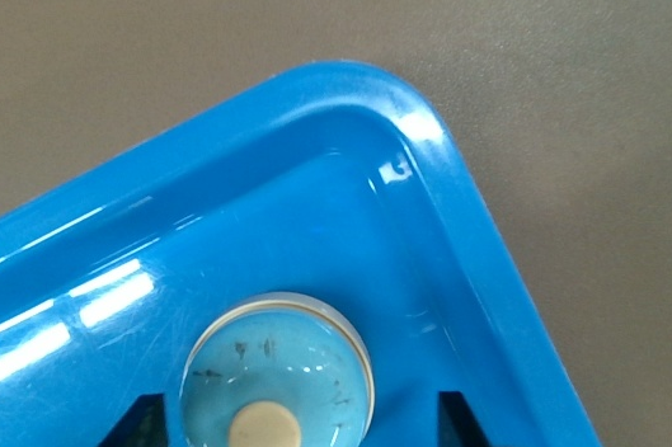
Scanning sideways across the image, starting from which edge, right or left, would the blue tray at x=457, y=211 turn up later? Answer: Left
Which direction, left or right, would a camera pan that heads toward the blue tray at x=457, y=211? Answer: Right
